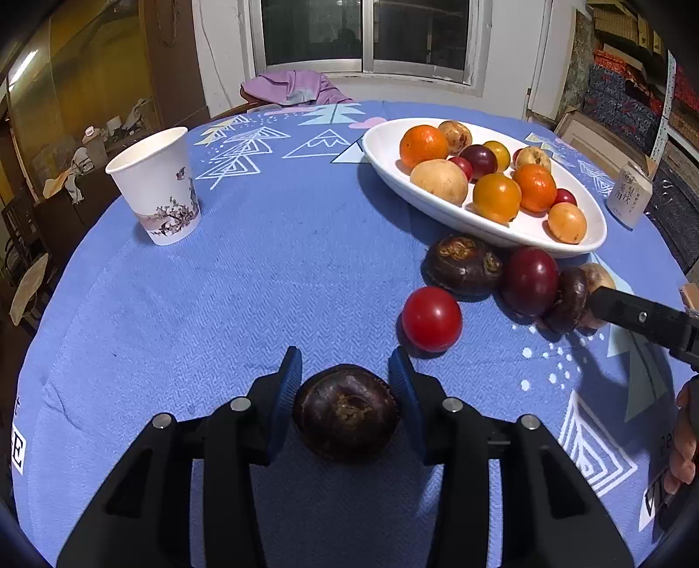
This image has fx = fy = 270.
- Which of these is closer to the viewer: the dark brown round fruit seen at column 344, row 413 or the dark red plum seen at column 530, row 279?
- Between the dark brown round fruit seen at column 344, row 413 and the dark red plum seen at column 530, row 279, the one more in the foreground is the dark brown round fruit.
- does the purple cloth seen at column 292, row 88 exceed 40 cm in distance from the camera
- Yes
- Relative to the camera, is the red tomato seen at column 432, row 318 nearer than the white oval plate seen at column 385, row 144?
- Yes
- Along the viewing direction, how far away is the paper cup seen at column 155, row 186?
- As far as I can tell, the paper cup seen at column 155, row 186 is 14.8 cm from the camera.
